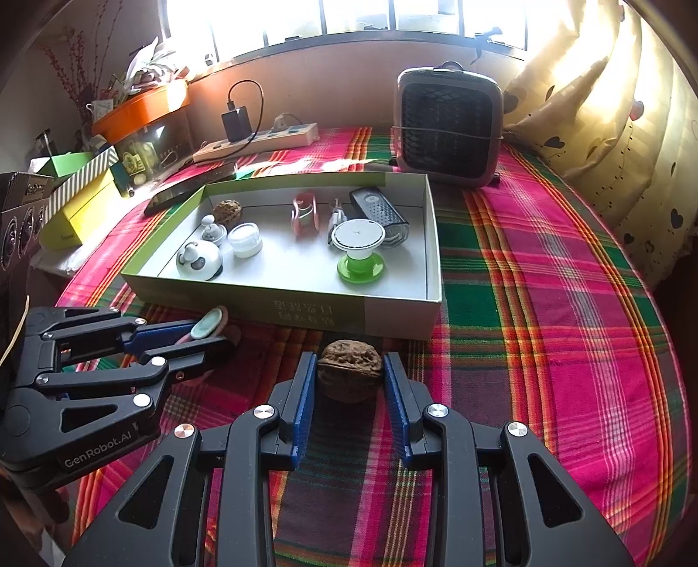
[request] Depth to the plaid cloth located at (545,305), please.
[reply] ~154mm
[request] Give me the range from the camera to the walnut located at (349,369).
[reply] ~109mm
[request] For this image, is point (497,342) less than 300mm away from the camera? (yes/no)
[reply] yes
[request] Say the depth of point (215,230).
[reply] ~217mm
